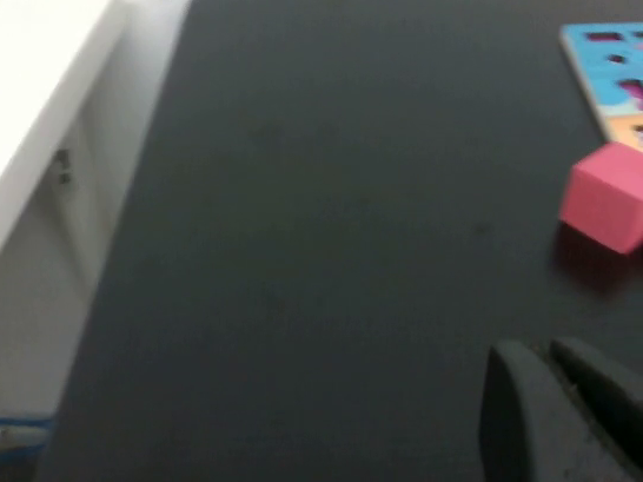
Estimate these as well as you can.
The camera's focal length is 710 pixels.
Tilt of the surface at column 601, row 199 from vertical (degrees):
1°
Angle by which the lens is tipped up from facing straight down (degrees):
47°
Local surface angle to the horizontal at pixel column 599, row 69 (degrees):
0°
